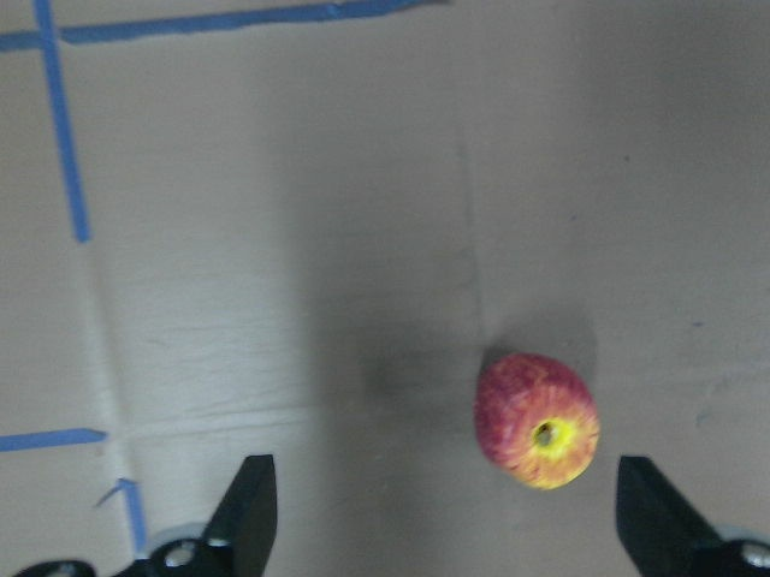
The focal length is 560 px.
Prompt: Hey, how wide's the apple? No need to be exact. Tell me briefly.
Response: The estimated width of the apple is 6 cm.

